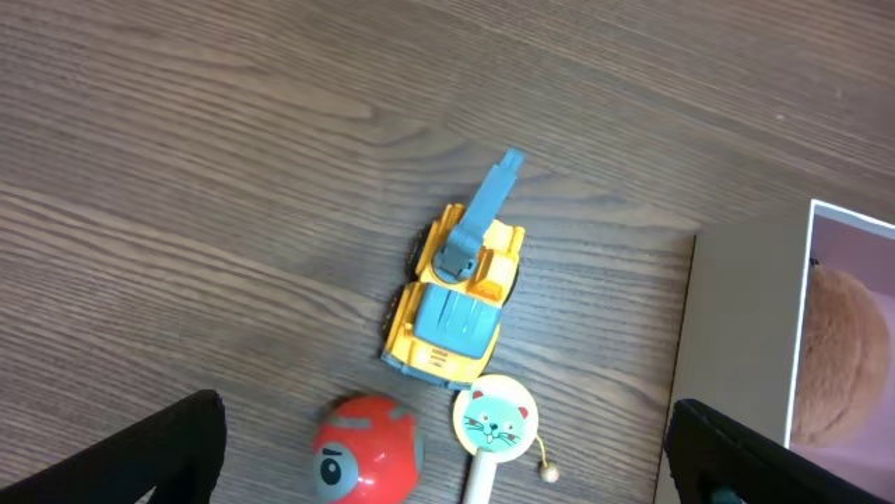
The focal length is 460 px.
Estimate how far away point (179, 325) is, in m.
0.267
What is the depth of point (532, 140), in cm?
32.3
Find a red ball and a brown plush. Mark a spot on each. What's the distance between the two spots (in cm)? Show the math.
Red ball: at (368, 441), depth ≈ 22.0 cm
Brown plush: at (843, 371), depth ≈ 23.7 cm
Difference across the image ≈ 24.9 cm
Depth difference = 23.7 - 22.0 = 1.7 cm
Total distance = √(difference across the image² + depth difference²) = √(24.9² + 1.7²) = 25.0 cm
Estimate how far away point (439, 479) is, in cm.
27.5
